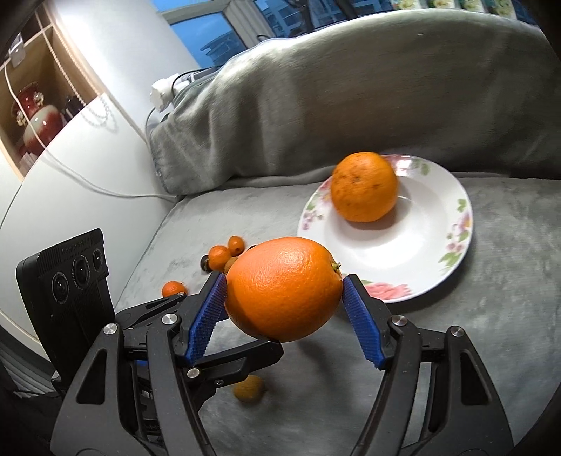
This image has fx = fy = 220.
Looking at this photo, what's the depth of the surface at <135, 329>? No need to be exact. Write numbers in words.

Seven centimetres.

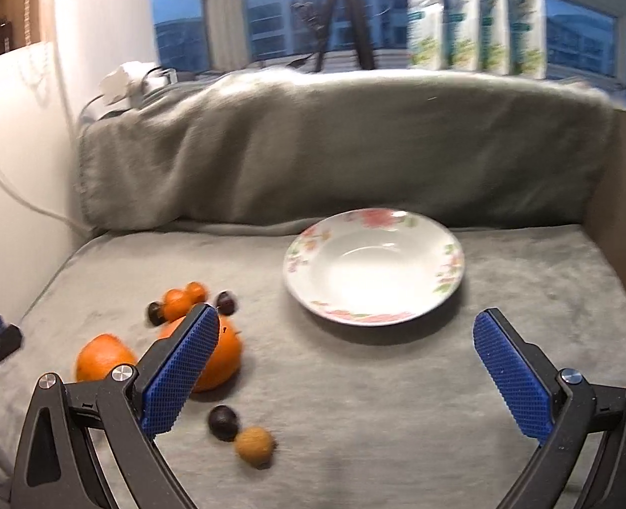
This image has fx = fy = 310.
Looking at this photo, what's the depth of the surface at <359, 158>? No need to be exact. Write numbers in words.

Thirty-four centimetres.

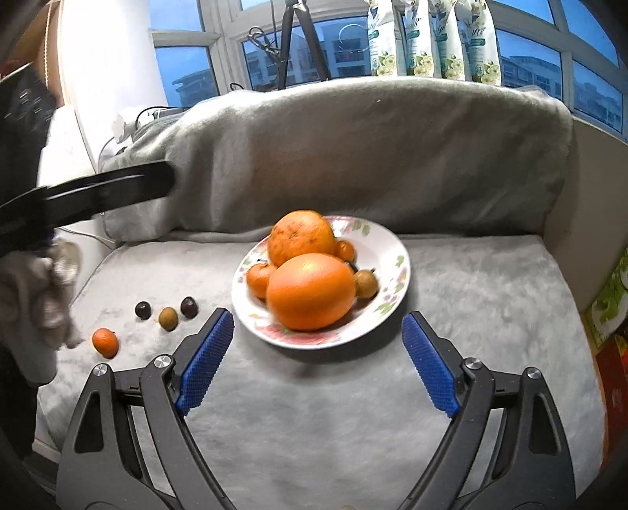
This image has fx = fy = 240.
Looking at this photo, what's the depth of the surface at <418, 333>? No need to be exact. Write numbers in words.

Nine centimetres.

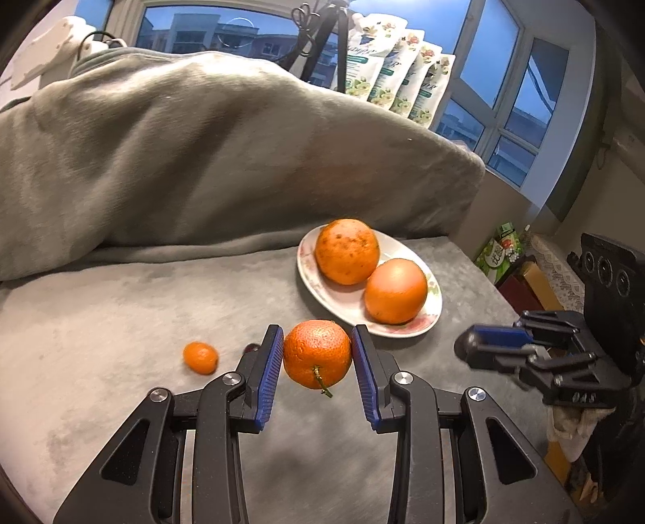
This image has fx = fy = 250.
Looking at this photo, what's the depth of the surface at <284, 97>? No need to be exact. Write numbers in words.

Nineteen centimetres.

